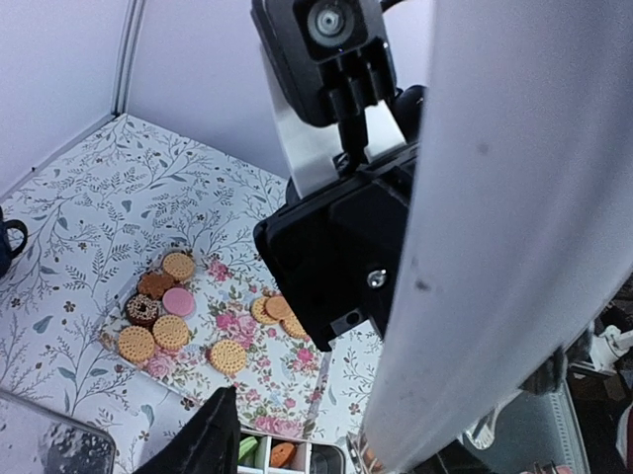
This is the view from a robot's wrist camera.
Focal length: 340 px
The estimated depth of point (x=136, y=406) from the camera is 31.6 cm.
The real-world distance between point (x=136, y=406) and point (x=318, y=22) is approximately 40.5 cm.
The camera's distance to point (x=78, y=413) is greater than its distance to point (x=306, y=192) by 14.8 cm.
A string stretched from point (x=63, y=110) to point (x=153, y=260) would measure 39.1 cm.
